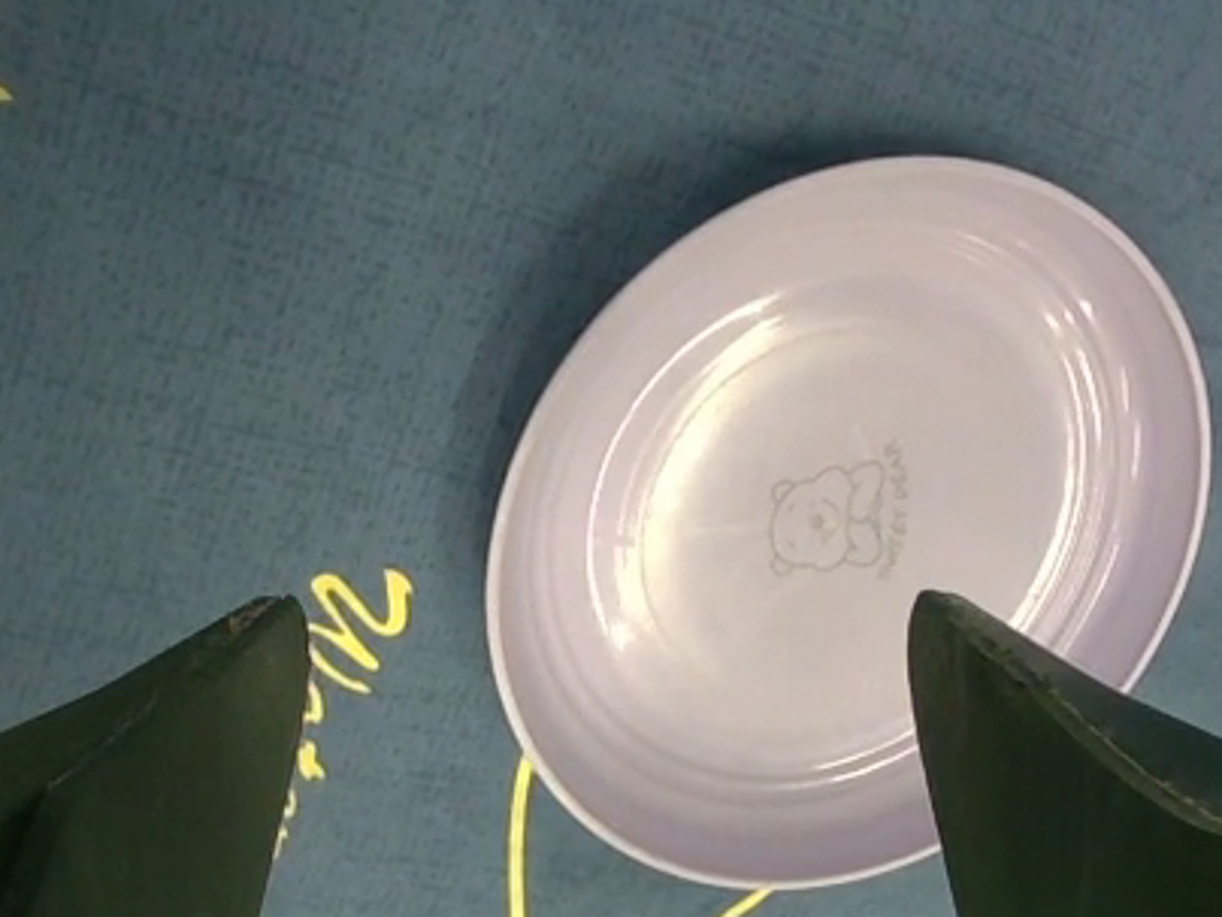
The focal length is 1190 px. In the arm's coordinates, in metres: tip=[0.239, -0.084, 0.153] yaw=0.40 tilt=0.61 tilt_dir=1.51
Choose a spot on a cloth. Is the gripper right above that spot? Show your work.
Cloth: at (179, 161)
Spot straight below the gripper: (434, 372)
Error right in the image ≈ -0.051 m
Error up in the image ≈ 0.050 m
Image right, in the arm's axes = (cos(yaw), sin(yaw)) = (cos(0.40), sin(0.40)) = (0.921, 0.389)
Image up, in the arm's axes = (-sin(yaw), cos(yaw)) = (-0.389, 0.921)
Move = error right × image right + error up × image up = -0.051 × (0.921, 0.389) + 0.050 × (-0.389, 0.921) = (-0.066, 0.026) m
Target = tip + move = (0.239, -0.084) + (-0.066, 0.026) = (0.173, -0.058) m
Distance to move = √((-0.066)² + 0.026²) = 0.071 m
Lined up (within 0.02 m)? 0.071 ≥ 0.02, so no
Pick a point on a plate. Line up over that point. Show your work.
Plate: at (905, 379)
Spot straight below the gripper: (434, 372)
Error right in the image ≈ 0.122 m
Error up in the image ≈ -0.010 m
Image right, in the arm's axes = (cos(yaw), sin(yaw)) = (cos(0.40), sin(0.40)) = (0.921, 0.389)
Image up, in the arm's axes = (-sin(yaw), cos(yaw)) = (-0.389, 0.921)
Move = error right × image right + error up × image up = 0.122 × (0.921, 0.389) + (-0.010) × (-0.389, 0.921) = (0.116, 0.038) m
Target = tip + move = (0.239, -0.084) + (0.116, 0.038) = (0.355, -0.046) m
Distance to move = √(0.116² + 0.038²) = 0.122 m
Lined up before the move (within 0.02 m)? 0.122 ≥ 0.02, so no
